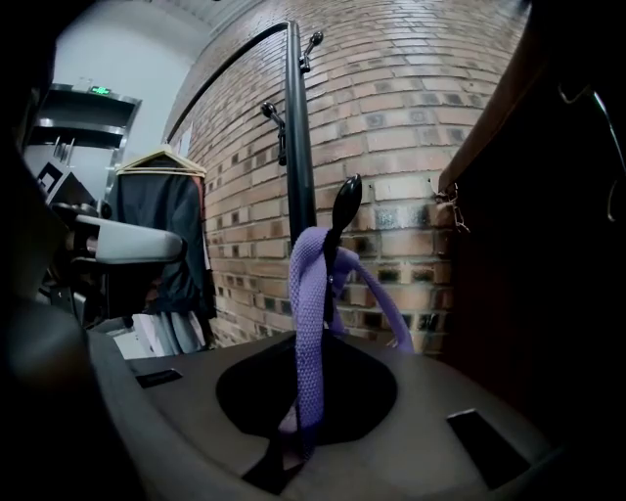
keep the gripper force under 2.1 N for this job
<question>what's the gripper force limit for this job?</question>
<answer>2.1 N</answer>
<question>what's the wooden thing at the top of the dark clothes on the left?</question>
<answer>it's a clothes hanger.</answer>
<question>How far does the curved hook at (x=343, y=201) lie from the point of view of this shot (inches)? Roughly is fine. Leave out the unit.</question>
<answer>4</answer>
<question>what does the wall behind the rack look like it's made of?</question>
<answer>brick</answer>
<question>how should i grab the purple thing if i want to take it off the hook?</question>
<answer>pinch it and lift it up</answer>
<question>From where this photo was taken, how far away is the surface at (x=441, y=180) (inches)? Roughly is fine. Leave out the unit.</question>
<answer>7</answer>
